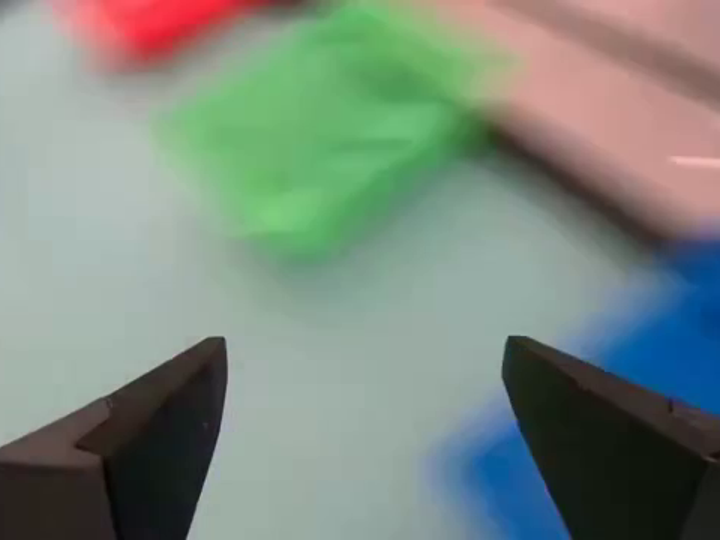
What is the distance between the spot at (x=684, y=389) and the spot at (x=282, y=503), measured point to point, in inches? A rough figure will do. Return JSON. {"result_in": 7}
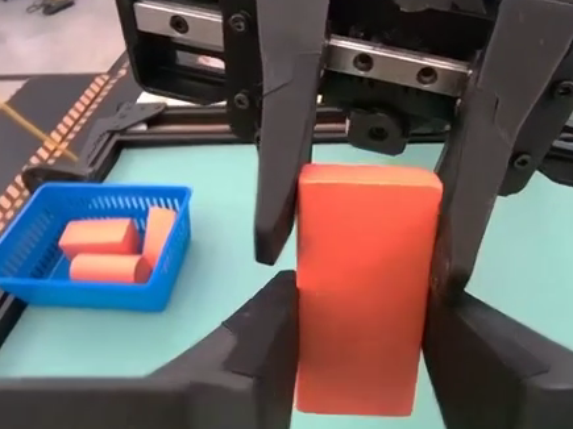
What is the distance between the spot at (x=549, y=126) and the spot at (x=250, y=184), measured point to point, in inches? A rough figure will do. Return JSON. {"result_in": 15}
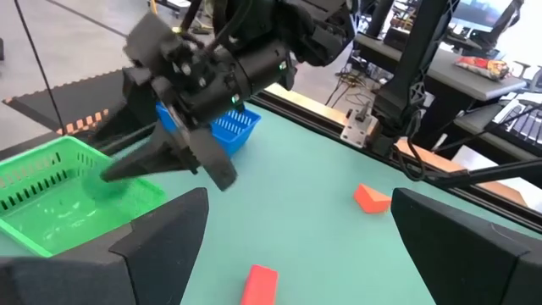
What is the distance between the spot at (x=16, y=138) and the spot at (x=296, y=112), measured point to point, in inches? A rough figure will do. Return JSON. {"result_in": 67}
